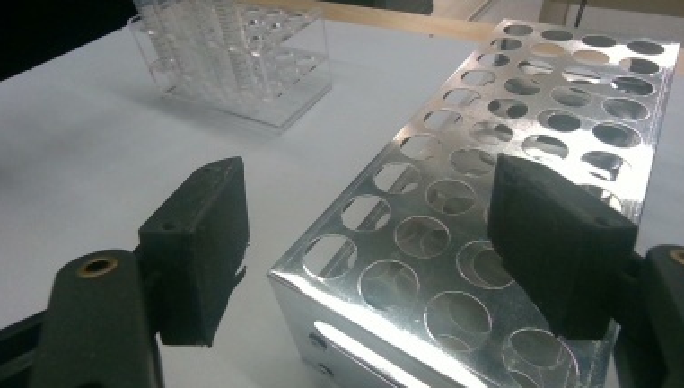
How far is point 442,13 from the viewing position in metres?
2.199

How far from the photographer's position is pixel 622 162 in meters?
0.157

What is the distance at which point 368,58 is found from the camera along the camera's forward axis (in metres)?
0.399

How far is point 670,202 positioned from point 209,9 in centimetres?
33.3

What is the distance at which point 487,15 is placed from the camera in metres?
2.121

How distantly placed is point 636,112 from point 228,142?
0.267 meters

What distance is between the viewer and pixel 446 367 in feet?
0.357

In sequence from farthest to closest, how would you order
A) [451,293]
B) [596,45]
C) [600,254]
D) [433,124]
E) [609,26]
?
[609,26], [596,45], [433,124], [451,293], [600,254]

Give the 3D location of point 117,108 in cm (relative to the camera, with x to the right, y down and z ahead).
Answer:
(-21.7, -8.3, 37.4)

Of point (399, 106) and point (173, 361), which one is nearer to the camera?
point (173, 361)

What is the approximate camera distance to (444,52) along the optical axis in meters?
0.393

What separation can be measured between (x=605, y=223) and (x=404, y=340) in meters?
0.065

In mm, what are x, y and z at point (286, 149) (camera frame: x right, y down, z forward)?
(-43, -34, 304)

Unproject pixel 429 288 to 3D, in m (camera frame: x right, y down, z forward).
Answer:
(0.028, 0.030, 0.126)

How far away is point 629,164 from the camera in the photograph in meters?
0.157

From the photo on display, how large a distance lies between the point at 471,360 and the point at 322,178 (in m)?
0.184

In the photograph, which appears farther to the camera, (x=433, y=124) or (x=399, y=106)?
(x=399, y=106)

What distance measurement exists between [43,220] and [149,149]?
0.089m

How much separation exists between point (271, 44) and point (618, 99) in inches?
8.50

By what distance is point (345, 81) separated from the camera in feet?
1.215

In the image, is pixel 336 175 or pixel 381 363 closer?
pixel 381 363

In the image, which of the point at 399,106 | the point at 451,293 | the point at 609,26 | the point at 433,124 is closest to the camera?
the point at 451,293

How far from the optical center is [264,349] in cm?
19.4
